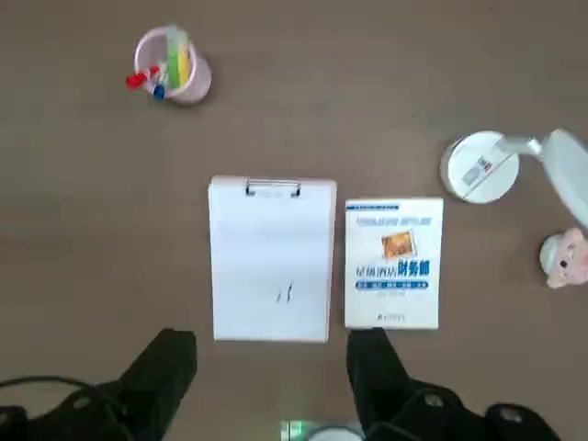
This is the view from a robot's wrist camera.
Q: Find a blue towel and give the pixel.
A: I can't answer that: there isn't a blue towel in the photo.
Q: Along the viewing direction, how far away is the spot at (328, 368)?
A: About 701 mm
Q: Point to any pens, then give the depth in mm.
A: (175, 65), 525 mm
